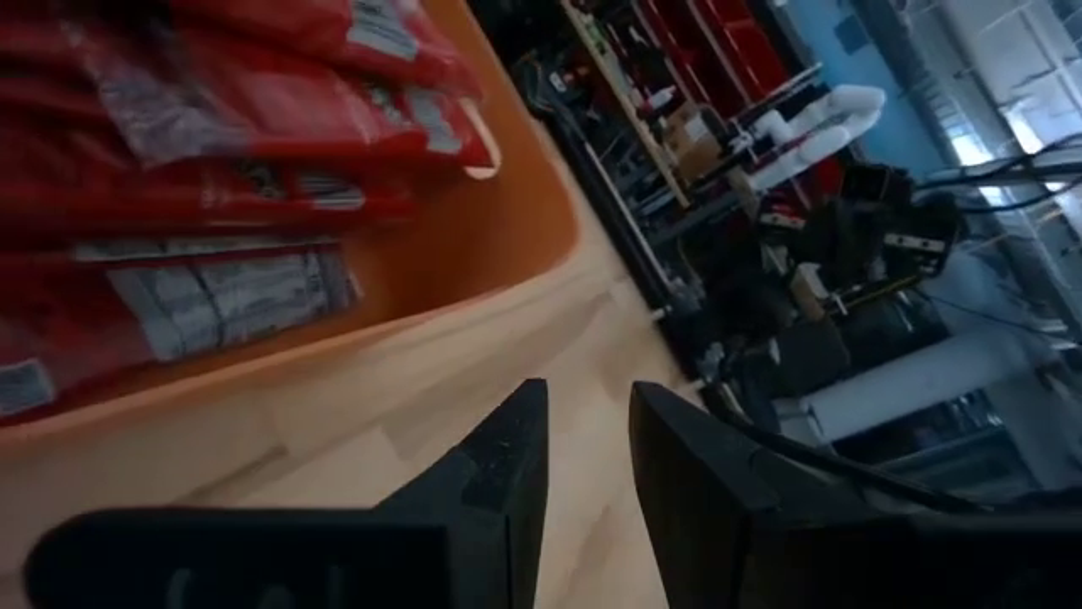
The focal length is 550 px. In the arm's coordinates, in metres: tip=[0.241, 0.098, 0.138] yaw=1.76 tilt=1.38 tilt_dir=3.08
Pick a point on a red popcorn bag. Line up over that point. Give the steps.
Red popcorn bag: at (95, 323)
Going straight down, the gripper lands at: (198, 604)
Gap right in the picture ≈ -0.073 m
Gap up in the picture ≈ 0.052 m
Picture right, in the arm's axes = (cos(yaw), sin(yaw)) = (cos(1.76), sin(1.76)) = (-0.188, 0.982)
Picture up, in the arm's axes = (-sin(yaw), cos(yaw)) = (-0.982, -0.188)
Move = gap right × picture right + gap up × picture up = -0.073 × (-0.188, 0.982) + 0.052 × (-0.982, -0.188) = (-0.037, -0.081) m
Goal = tip + move = (0.241, 0.098) + (-0.037, -0.081) = (0.204, 0.017) m
Length of the move = √((-0.037)² + (-0.081)²) = 0.089 m
Lined up already (within 0.02 m)? 0.089 ≥ 0.02, so no
